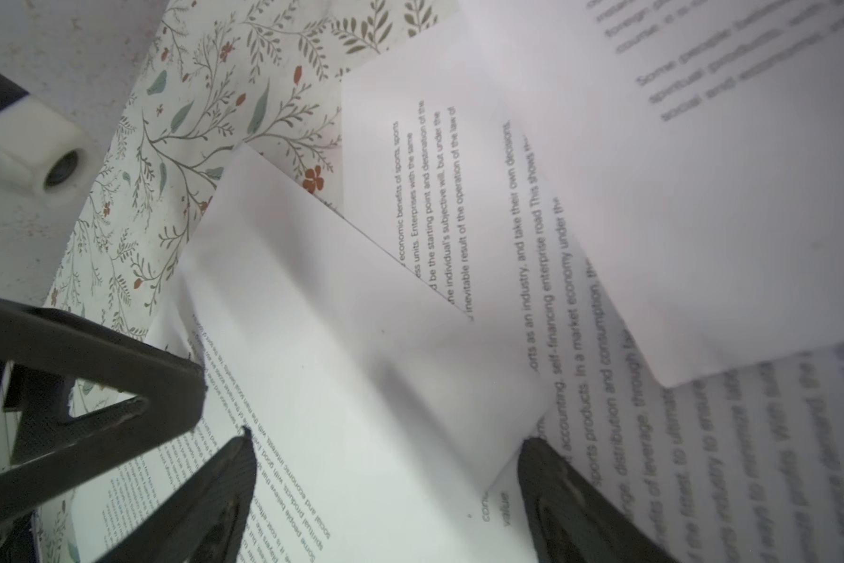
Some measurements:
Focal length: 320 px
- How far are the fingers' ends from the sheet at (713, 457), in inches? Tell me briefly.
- Around 3.3 inches, I'd say.
